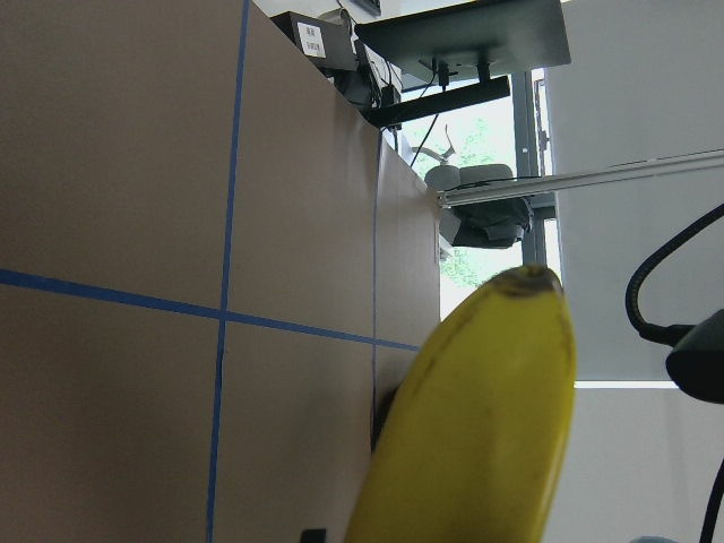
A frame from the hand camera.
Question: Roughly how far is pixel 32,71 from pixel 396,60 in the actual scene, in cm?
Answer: Around 73 cm, point to point.

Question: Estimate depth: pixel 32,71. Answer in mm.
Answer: About 391 mm from the camera.

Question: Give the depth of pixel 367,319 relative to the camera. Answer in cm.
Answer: Close to 90 cm.

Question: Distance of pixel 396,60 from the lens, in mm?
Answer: The camera is 1004 mm from pixel 396,60.

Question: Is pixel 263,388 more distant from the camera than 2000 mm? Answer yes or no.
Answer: no

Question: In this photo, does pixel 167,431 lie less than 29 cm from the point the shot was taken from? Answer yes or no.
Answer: no

